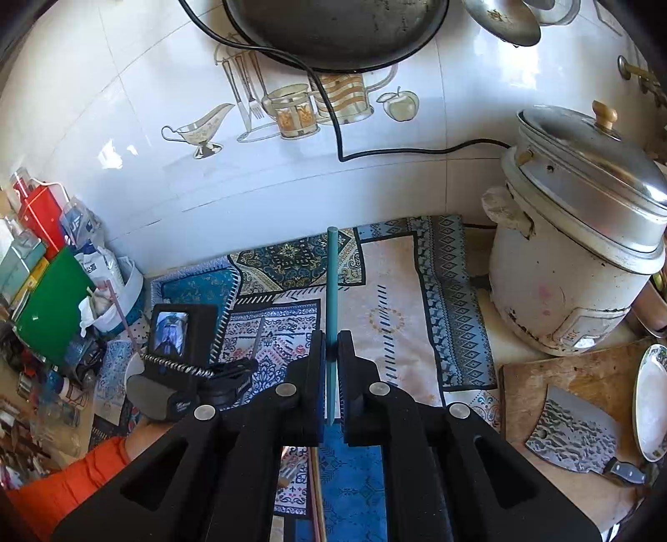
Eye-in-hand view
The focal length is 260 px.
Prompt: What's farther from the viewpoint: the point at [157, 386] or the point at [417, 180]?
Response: Probably the point at [417, 180].

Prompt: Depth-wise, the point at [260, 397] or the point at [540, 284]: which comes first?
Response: The point at [260, 397] is in front.

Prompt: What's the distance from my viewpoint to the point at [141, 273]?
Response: Its depth is about 545mm.

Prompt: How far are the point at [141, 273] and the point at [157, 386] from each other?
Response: Somewhere around 508mm.

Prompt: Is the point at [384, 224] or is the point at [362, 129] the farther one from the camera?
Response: My answer is the point at [384, 224].

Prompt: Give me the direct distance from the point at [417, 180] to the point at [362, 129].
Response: About 113mm.

